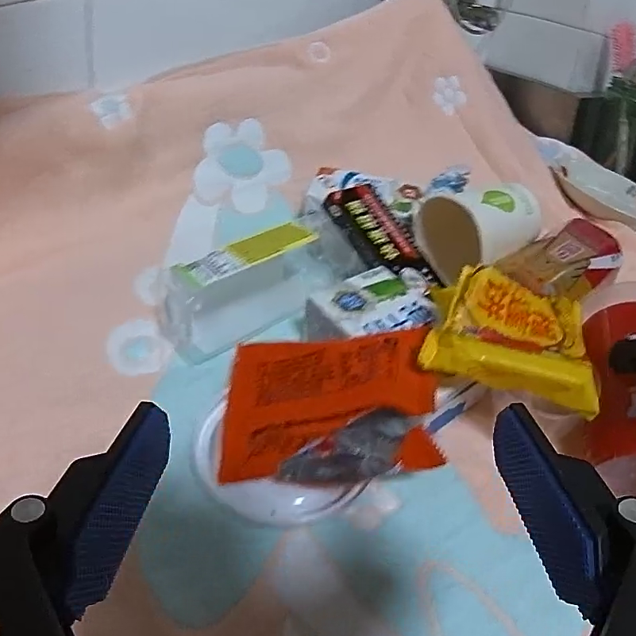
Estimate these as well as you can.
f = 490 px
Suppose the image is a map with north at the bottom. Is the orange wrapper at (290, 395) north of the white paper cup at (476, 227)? yes
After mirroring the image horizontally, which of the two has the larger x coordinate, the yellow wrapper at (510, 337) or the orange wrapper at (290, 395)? the orange wrapper
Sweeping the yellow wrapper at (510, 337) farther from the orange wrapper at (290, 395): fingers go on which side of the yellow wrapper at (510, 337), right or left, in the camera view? left
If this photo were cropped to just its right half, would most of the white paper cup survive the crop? yes
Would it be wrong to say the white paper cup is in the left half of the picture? yes
